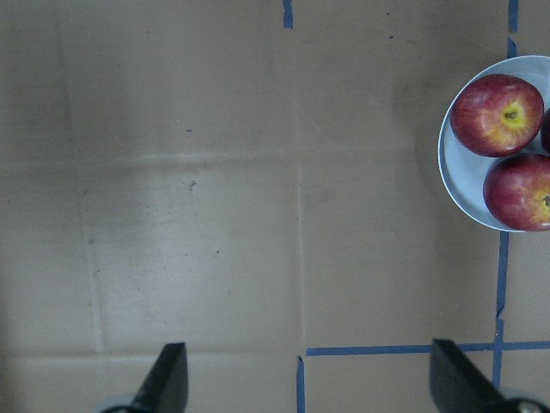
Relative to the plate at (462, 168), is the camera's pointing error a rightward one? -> no
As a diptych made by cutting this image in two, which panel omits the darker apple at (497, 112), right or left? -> left
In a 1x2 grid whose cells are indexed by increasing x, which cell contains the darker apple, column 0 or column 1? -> column 1
